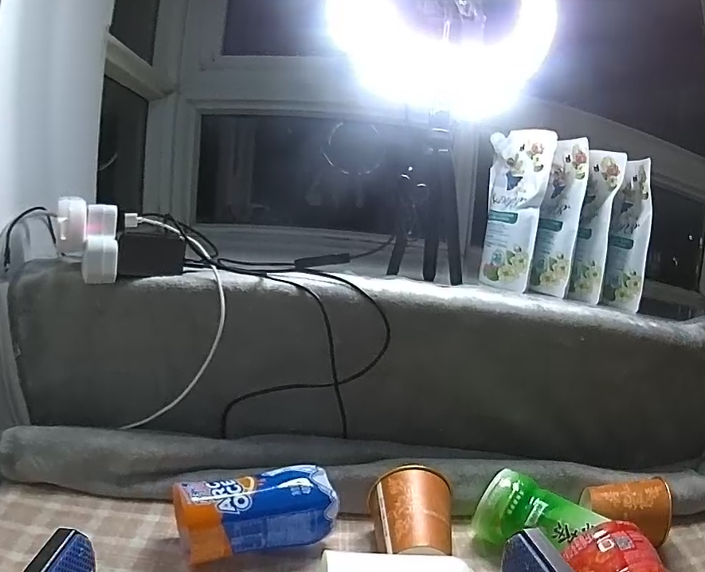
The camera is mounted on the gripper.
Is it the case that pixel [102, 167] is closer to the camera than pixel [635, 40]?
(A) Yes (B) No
(A) Yes
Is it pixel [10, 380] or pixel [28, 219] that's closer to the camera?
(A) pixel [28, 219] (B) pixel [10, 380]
(B) pixel [10, 380]
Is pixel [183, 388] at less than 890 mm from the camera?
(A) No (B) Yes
(B) Yes
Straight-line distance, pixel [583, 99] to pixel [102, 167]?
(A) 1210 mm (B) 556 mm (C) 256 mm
(A) 1210 mm
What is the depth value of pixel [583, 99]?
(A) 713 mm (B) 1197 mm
(B) 1197 mm
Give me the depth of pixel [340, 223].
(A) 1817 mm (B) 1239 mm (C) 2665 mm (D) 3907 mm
(B) 1239 mm
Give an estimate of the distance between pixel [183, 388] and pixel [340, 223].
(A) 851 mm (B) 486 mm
(A) 851 mm
